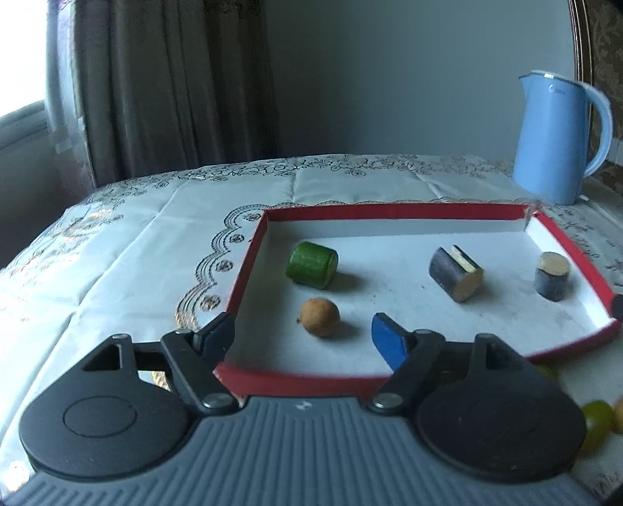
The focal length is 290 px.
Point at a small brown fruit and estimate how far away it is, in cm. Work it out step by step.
Location: (319, 315)
Opposite edges: (299, 315), (339, 319)
Span in the image = √((339 − 299)² + (319 − 315)²) = 40 px
Actual span ≈ 2.6 cm
Depth = focal length × actual span / span in the image = 290 × 2.6 / 40 = 18.9 cm
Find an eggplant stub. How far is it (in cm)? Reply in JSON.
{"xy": [453, 271], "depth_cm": 19.5}
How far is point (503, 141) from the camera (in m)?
0.881
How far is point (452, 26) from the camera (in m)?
0.734
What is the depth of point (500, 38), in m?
0.659
